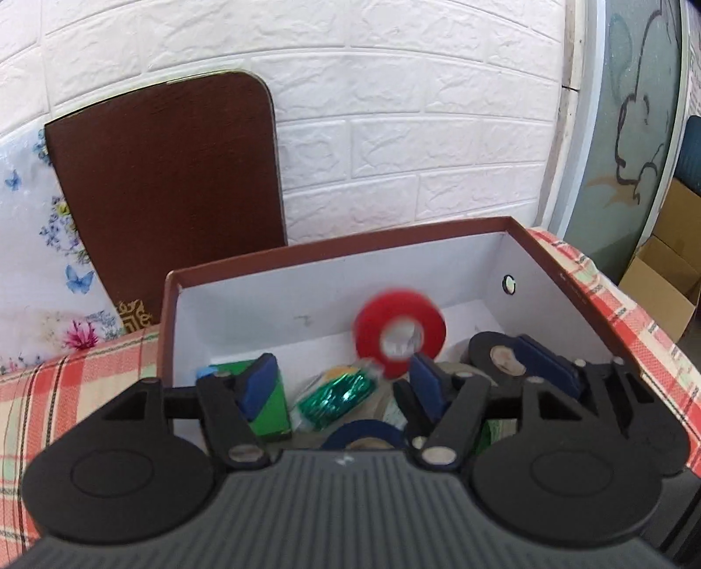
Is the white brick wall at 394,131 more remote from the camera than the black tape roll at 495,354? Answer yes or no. Yes.
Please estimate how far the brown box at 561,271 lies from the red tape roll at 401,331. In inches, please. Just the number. 5
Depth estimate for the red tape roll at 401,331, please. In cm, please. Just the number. 24
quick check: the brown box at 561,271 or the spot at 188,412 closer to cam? spot at 188,412
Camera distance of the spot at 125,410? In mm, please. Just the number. 74
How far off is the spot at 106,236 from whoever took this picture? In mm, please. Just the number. 248
